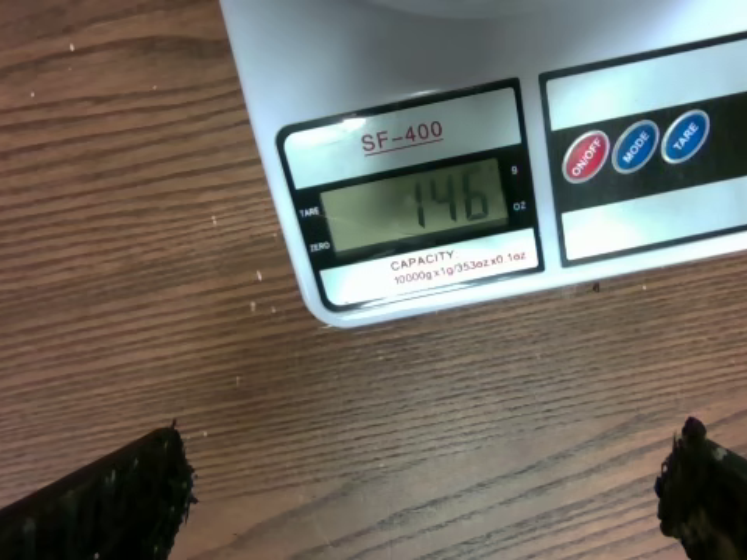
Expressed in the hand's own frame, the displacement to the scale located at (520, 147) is 24 millimeters right, 43 millimeters up and 74 millimeters forward.
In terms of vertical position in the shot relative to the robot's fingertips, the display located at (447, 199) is further up.
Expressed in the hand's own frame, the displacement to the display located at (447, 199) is 4 millimeters right, 29 millimeters up and 71 millimeters forward.
